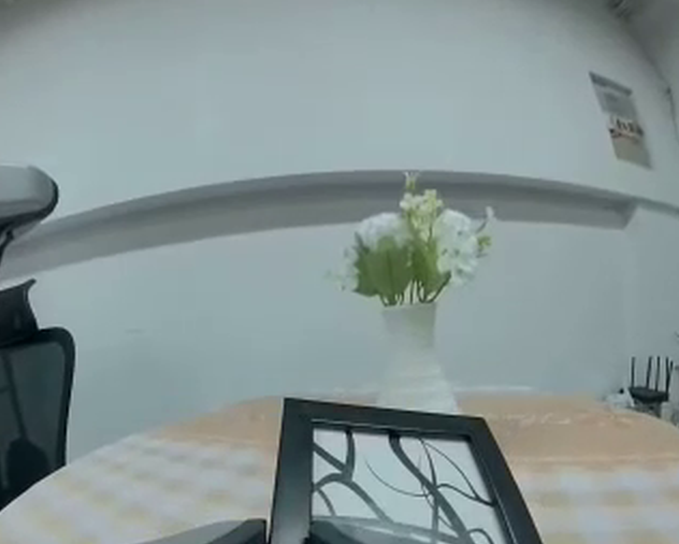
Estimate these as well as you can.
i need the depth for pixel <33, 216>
From the viewpoint of this photo, pixel <33, 216> is 13 cm away.
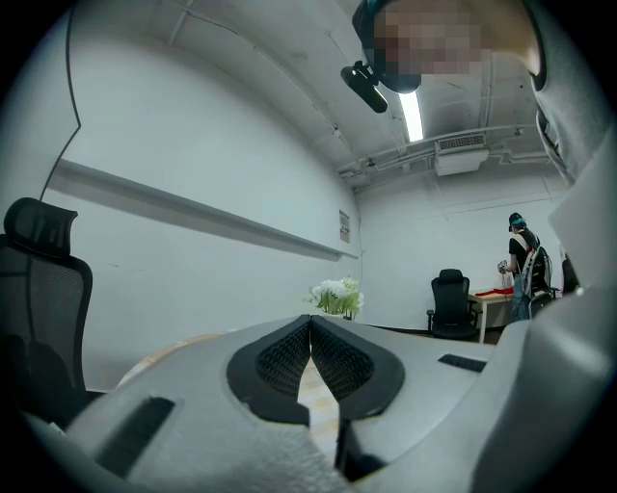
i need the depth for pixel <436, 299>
From the viewpoint of this photo, pixel <436, 299> is 145 cm away.
